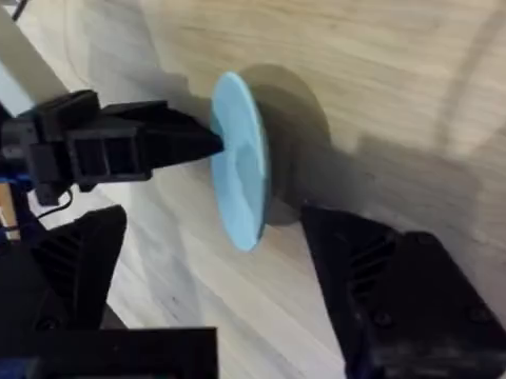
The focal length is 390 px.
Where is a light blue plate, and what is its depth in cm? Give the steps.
Pixel: (241, 177)
Edge pixels: (238, 76), (242, 249)
Size in pixels = √((242 − 238)² + (249 − 76)²) = 173 px
True size ≈ 10.9 cm
Depth = focal length × true size ÷ size in pixels = 390 × 10.9 ÷ 173 = 24.6 cm
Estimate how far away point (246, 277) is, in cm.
32.6
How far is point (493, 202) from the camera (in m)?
0.173
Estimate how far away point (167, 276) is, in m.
0.436
